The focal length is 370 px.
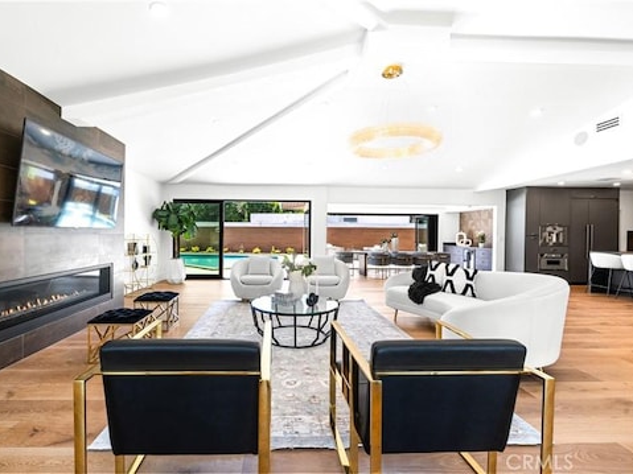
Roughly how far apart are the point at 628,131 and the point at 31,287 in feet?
25.7

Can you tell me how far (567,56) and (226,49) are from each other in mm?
3053

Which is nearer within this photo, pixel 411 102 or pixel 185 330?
pixel 185 330

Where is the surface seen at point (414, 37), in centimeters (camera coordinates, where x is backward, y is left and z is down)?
(-302, -76, -157)

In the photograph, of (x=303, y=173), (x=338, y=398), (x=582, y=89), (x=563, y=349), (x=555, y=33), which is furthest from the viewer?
(x=303, y=173)

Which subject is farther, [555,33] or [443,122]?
[443,122]

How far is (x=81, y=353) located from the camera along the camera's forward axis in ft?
11.4

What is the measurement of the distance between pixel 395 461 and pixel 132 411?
4.64ft

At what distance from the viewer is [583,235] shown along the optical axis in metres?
9.21

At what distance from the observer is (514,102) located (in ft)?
17.9

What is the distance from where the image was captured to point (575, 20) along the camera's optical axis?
3.19 m

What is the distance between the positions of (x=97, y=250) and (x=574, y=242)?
9.86m

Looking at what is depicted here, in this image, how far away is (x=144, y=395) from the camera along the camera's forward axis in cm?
146

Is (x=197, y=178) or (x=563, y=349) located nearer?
(x=563, y=349)

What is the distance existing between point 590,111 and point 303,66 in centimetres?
479

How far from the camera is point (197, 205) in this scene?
28.9ft

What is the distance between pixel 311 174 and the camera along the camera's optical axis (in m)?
8.18

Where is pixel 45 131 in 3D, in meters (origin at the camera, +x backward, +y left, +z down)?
(-3.18, 2.48, -0.97)

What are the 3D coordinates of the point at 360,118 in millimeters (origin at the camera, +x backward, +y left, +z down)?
(-5718, -634, -1798)

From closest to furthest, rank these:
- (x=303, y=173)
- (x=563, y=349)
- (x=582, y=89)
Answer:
1. (x=563, y=349)
2. (x=582, y=89)
3. (x=303, y=173)

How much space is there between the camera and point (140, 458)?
1934 millimetres

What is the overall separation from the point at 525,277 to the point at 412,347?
11.0 ft

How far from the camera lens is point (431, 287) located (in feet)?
16.0
